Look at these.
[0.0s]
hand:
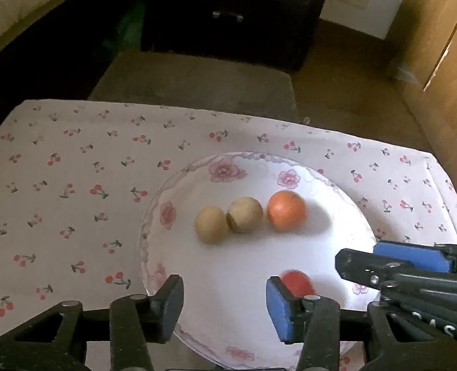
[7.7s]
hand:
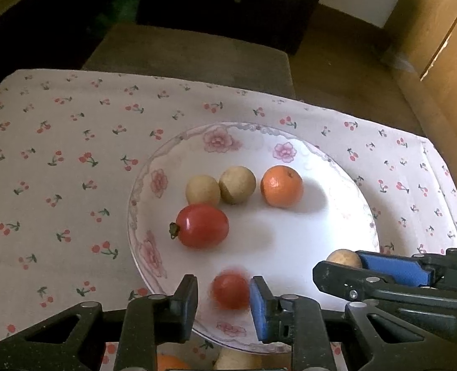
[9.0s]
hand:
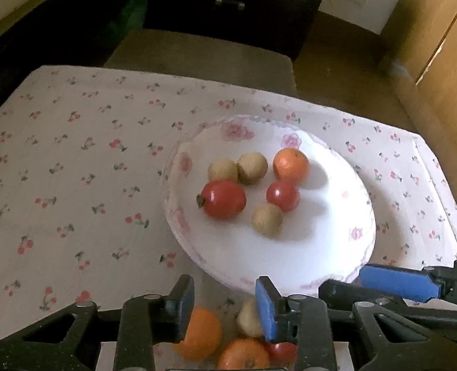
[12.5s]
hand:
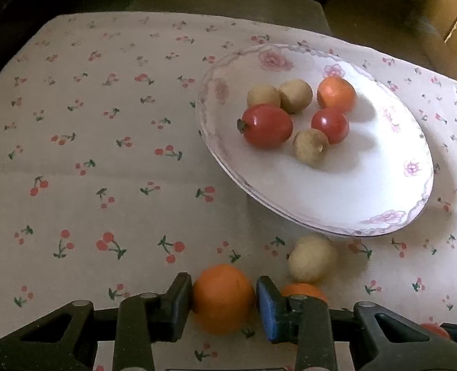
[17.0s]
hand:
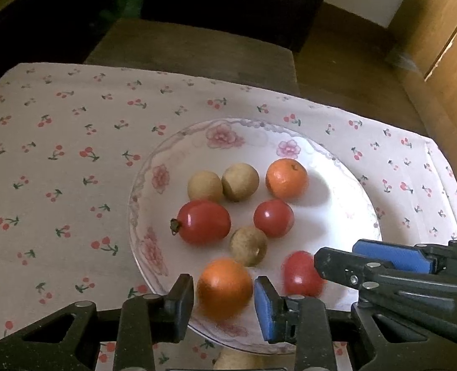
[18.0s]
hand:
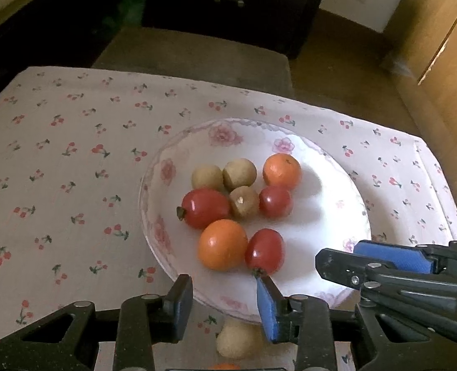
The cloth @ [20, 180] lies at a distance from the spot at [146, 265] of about 139 mm.
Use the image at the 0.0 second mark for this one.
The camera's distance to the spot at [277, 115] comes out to 398 mm.
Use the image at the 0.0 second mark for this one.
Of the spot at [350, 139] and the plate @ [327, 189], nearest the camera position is the plate @ [327, 189].
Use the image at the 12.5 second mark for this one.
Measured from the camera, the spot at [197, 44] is 297 mm away.
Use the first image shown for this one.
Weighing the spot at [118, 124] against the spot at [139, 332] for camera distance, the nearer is the spot at [139, 332].
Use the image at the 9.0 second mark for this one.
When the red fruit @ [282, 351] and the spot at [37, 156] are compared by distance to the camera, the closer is the red fruit @ [282, 351].
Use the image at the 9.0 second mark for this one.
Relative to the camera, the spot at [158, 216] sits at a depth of 248 mm.
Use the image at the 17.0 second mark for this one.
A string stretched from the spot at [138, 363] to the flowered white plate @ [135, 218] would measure 131 mm.
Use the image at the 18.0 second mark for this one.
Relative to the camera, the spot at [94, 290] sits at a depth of 193 mm.
